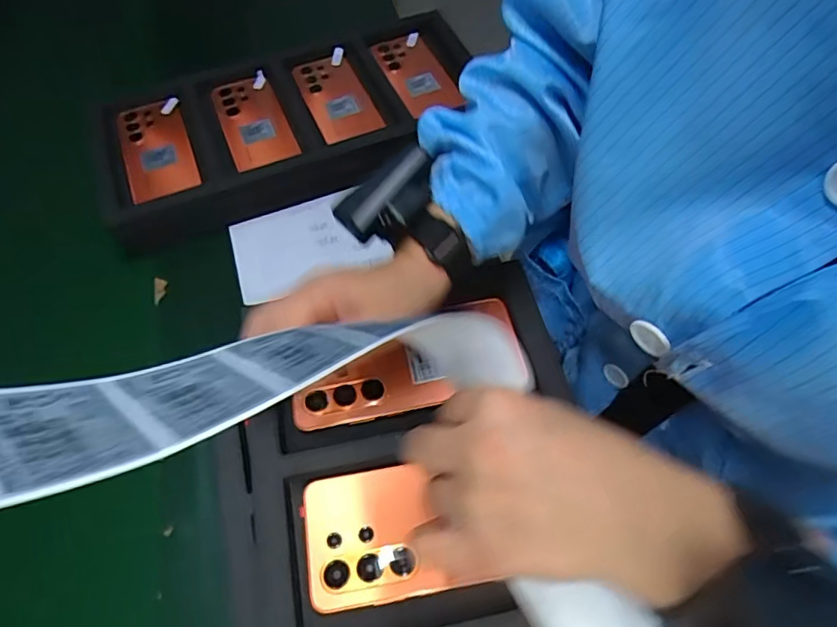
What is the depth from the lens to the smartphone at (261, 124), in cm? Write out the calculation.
Edges: (238, 80), (268, 165)
Physical size across the line of sight ≈ 11.2 cm
Size in the image = √((268 − 238)² + (165 − 80)²) = 90 px
Focal length ≈ 540 px
Distance from the camera = focal length × physical size ÷ size in the image = 540 × 11.2 ÷ 90 = 67.2 cm
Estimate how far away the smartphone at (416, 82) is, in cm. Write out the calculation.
Edges: (403, 36), (451, 107)
Physical size across the line of sight ≈ 11.5 cm
Size in the image = √((451 − 403)² + (107 − 36)²) = 86 px
Distance from the camera = focal length × physical size ÷ size in the image = 540 × 11.5 ÷ 86 = 72.2 cm
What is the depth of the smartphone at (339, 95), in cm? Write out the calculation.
Edges: (318, 60), (357, 137)
Physical size across the line of sight ≈ 11.2 cm
Size in the image = √((357 − 318)² + (137 − 60)²) = 86 px
Distance from the camera = focal length × physical size ÷ size in the image = 540 × 11.2 ÷ 86 = 70.3 cm
